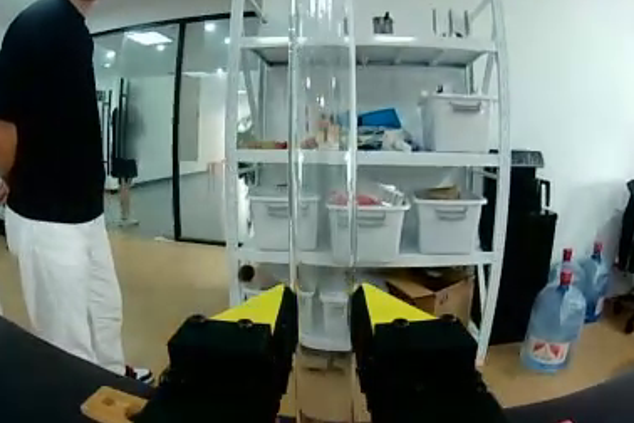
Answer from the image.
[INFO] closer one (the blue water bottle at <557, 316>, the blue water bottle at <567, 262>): blue water bottle at <557, 316>
